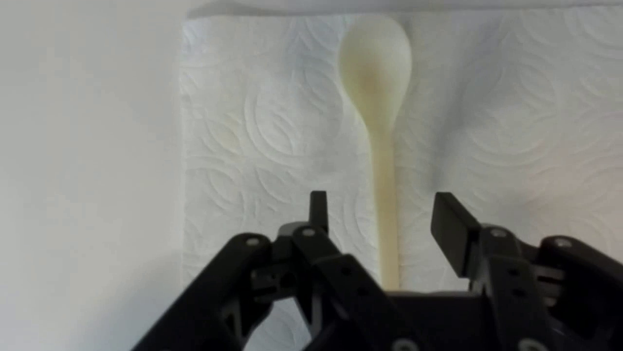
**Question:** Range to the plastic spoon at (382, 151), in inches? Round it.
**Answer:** 7

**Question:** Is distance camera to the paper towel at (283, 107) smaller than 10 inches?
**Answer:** yes

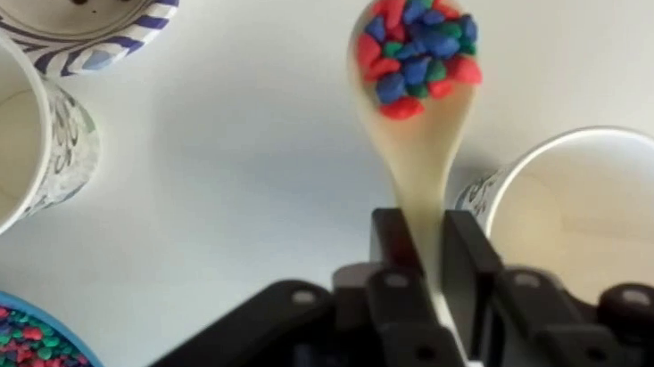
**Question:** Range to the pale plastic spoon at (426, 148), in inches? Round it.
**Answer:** 7

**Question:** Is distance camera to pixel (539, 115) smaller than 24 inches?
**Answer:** yes

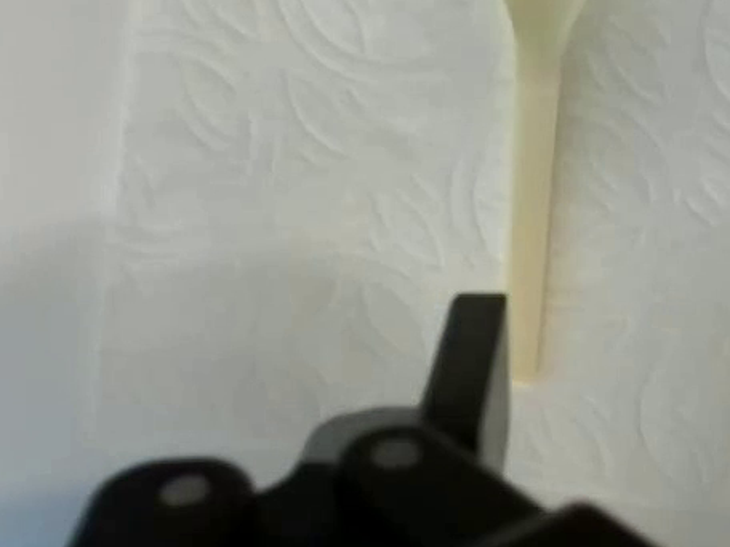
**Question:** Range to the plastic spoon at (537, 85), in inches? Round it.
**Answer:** 12

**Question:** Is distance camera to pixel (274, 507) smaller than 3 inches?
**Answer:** no

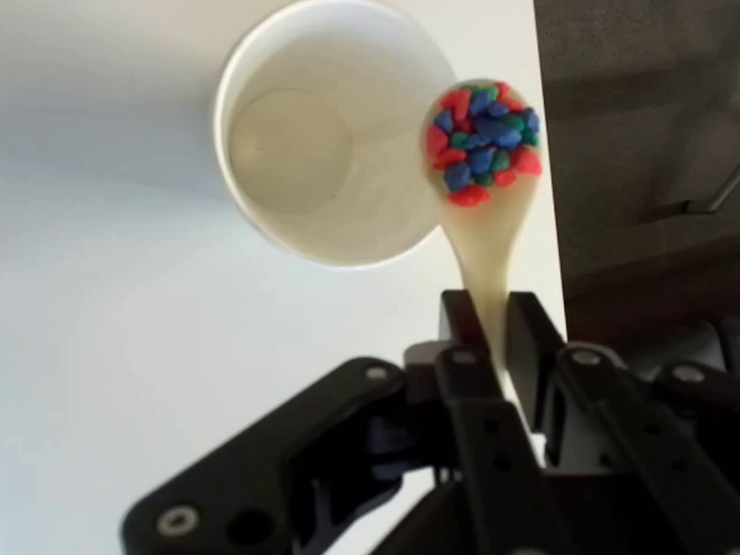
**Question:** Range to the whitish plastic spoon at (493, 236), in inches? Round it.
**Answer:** 7

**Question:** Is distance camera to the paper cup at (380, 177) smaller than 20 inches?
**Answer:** yes

